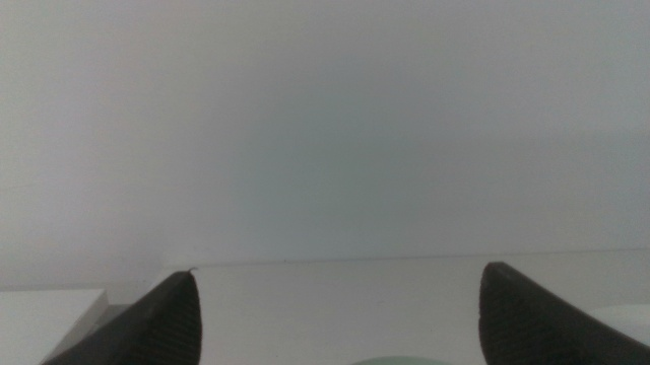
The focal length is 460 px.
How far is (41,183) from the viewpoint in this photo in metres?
0.616

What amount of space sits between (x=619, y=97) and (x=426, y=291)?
1.176 ft

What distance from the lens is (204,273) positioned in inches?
25.02

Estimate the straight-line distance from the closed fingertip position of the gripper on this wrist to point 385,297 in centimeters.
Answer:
45.6

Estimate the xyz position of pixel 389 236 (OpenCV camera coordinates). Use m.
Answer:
(0.085, 0.074, 0.654)

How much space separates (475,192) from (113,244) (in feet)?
1.675

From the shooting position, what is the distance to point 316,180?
626 millimetres

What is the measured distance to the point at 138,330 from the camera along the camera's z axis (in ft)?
0.284

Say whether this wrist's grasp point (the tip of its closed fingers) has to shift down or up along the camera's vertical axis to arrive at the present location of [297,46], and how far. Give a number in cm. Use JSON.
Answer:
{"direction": "up", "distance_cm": 20.2}

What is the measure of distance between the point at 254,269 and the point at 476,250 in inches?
12.54

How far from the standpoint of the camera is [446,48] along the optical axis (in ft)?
1.899

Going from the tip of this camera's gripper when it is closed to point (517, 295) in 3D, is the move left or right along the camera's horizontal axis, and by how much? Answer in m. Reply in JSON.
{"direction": "right", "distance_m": 0.036}

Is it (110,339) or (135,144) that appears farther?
(135,144)

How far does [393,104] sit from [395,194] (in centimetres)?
12.3

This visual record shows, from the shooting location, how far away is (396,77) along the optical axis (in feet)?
1.930

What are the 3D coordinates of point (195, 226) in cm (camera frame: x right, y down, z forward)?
(-18.8, 5.9, 64.2)

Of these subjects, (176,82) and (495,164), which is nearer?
(176,82)

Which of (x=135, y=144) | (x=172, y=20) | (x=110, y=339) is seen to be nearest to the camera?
(x=110, y=339)

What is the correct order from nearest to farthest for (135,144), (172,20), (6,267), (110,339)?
(110,339) → (172,20) → (135,144) → (6,267)

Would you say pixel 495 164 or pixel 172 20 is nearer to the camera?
pixel 172 20

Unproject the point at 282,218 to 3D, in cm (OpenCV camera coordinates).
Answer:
(-6.6, 4.7, 64.1)

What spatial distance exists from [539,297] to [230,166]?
554 mm

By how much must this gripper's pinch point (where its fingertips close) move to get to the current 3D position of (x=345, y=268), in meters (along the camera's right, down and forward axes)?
(0.018, 0.087, 0.517)

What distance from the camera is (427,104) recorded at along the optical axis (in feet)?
1.966

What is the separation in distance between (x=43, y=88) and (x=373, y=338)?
50.4cm

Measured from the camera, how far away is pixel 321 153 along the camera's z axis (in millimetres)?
615

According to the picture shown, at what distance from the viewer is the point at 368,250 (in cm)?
65.9
